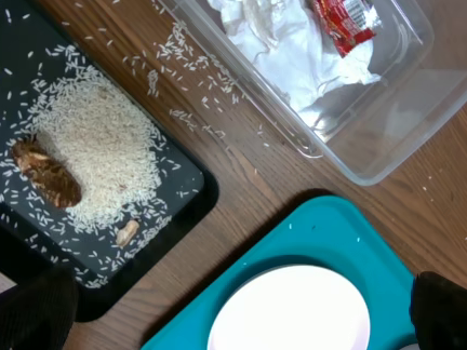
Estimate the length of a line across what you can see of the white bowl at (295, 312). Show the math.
Real span ≈ 16.7 cm
Edges: (222, 310), (367, 310)
Apparent span = 367 − 222 = 145 px
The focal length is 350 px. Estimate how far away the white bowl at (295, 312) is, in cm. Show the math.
Distance = focal length × real span / apparent span = 350 × 16.7 / 145 = 40.3 cm
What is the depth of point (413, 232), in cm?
41.6
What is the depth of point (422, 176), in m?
0.41
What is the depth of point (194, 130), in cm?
34.0
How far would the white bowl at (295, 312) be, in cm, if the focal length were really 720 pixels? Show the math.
Distance = focal length × real span / apparent span = 720 × 16.7 / 145 = 82.9 cm
